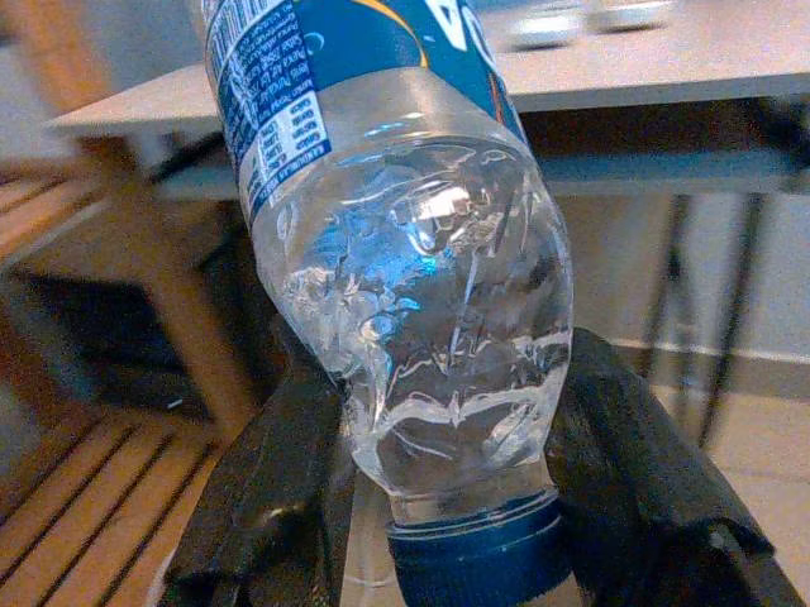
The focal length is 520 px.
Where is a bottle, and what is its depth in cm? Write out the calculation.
Position in the image: (406, 226)
Edges: (287, 320), (567, 249)
Apparent size = sqrt((567 - 287)^2 + (320 - 249)^2) = 289 px
Physical size: about 4.5 cm
Depth = focal length * physical size / apparent size = 520 * 4.5 / 289 = 8.1 cm
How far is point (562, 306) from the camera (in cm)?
7.8
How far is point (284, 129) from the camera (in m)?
0.09
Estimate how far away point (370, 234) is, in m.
0.08
